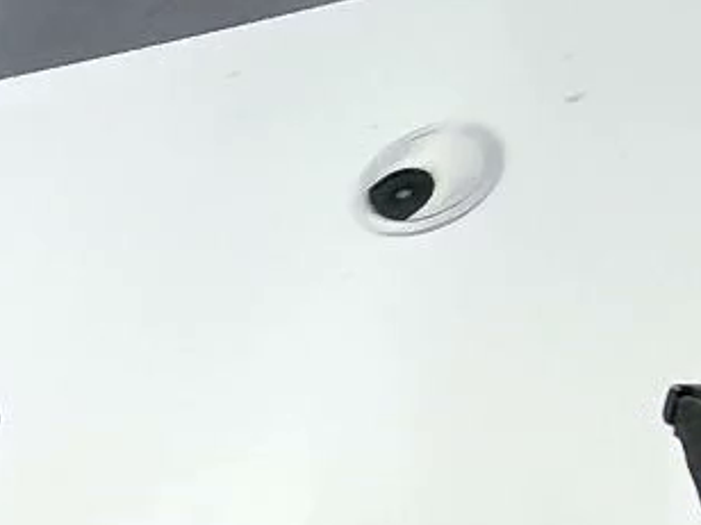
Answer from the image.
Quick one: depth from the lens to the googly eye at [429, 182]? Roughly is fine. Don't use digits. thirty-two centimetres
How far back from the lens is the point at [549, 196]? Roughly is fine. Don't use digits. twenty-eight centimetres
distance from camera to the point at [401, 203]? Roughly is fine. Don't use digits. thirty-three centimetres
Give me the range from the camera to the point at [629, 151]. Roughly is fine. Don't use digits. twenty-seven centimetres
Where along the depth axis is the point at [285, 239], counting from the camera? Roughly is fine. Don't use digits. thirty-five centimetres
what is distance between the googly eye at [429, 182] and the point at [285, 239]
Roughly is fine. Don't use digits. eight centimetres
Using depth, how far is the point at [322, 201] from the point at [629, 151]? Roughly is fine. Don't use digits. fifteen centimetres
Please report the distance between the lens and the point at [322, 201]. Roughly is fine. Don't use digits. thirty-six centimetres
